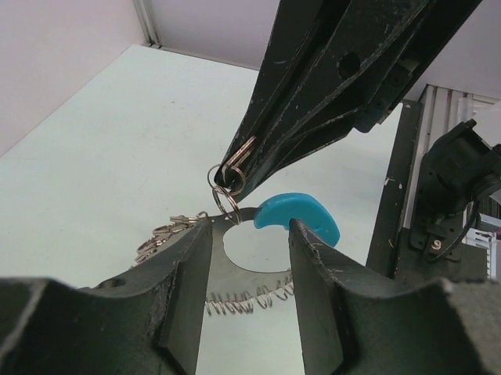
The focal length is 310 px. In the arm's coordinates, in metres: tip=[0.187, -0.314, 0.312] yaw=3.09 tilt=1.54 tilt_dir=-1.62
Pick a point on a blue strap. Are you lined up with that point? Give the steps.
Blue strap: at (282, 207)
Spot straight below the gripper: (263, 346)
Error right in the picture ≈ 0.019 m
Error up in the picture ≈ 0.022 m
Picture right, in the arm's axes = (cos(yaw), sin(yaw)) = (cos(3.09), sin(3.09)) = (-0.999, 0.052)
Picture up, in the arm's axes = (-sin(yaw), cos(yaw)) = (-0.052, -0.999)
Move = error right × picture right + error up × picture up = 0.019 × (-0.999, 0.052) + 0.022 × (-0.052, -0.999) = (-0.020, -0.021) m
Goal = tip + move = (0.187, -0.314) + (-0.020, -0.021) = (0.167, -0.335) m
Distance to move = √((-0.020)² + (-0.021)²) = 0.029 m
Lined up (within 0.02 m)? 0.029 ≥ 0.02, so no
